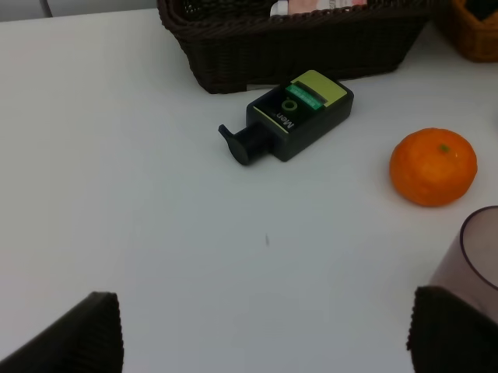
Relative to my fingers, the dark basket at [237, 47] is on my left.
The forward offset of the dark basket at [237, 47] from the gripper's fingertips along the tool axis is 39cm.
